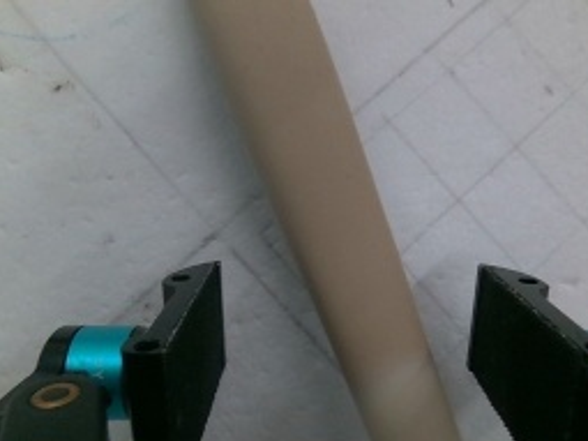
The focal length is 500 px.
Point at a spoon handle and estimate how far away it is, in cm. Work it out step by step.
Pixel: (353, 264)
Endpoints: (312, 291), (398, 256)
Apparent size = √((398 − 312)² + (291 − 256)²) = 93 px
Physical size ≈ 1.5 cm
Distance = focal length × physical size ÷ apparent size = 500 × 1.5 ÷ 93 = 8.1 cm
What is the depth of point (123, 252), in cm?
11.0
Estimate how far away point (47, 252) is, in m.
0.109
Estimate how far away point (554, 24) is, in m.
0.122
